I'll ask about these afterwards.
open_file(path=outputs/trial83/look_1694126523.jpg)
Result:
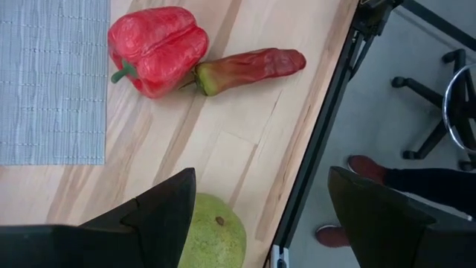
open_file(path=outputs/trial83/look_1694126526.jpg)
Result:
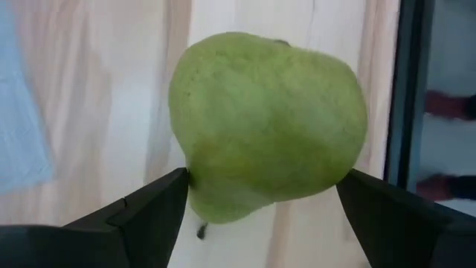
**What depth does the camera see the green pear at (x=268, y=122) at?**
about 3.0 inches

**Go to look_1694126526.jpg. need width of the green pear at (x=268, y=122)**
about 2.7 inches

